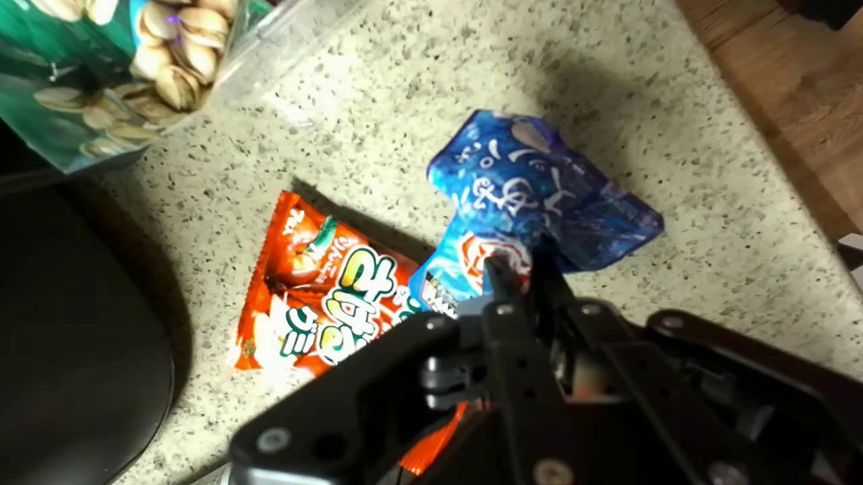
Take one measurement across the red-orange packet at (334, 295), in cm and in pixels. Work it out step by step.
Real size ≈ 8.5 cm
Opposite edges: (309, 372), (356, 231)
Size in the image = √((356 - 309)² + (372 - 231)²) = 149 px
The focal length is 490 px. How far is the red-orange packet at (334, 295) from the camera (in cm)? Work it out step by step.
Depth = focal length × real size / size in the image = 490 × 8.5 / 149 = 28.0 cm
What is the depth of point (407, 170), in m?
0.27
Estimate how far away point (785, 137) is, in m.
1.02
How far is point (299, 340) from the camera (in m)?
0.27
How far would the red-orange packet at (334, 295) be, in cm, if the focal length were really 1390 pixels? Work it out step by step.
Depth = focal length × real size / size in the image = 1390 × 8.5 / 149 = 79.3 cm
